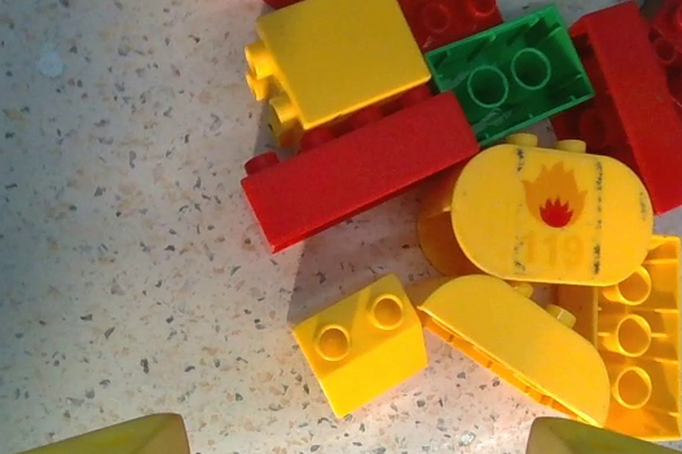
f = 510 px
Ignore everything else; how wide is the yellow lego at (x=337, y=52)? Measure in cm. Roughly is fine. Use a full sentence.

The real width of the yellow lego at (x=337, y=52) is roughly 3 centimeters.

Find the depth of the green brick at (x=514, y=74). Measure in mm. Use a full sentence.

Measured from the camera, the green brick at (x=514, y=74) is 152 millimeters away.

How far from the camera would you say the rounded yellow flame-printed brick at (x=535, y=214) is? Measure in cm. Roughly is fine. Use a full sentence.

Seen from the camera, the rounded yellow flame-printed brick at (x=535, y=214) lies at a depth of 14 centimeters.

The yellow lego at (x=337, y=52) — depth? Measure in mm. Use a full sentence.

The distance between the lens and the yellow lego at (x=337, y=52) is 132 millimeters.

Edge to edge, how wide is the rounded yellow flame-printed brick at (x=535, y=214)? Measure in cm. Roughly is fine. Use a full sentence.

Measured across, the rounded yellow flame-printed brick at (x=535, y=214) comes to 4 centimeters.

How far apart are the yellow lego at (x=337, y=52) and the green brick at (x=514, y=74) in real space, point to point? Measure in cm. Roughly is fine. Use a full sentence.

The distance of the yellow lego at (x=337, y=52) from the green brick at (x=514, y=74) is about 6 centimeters.

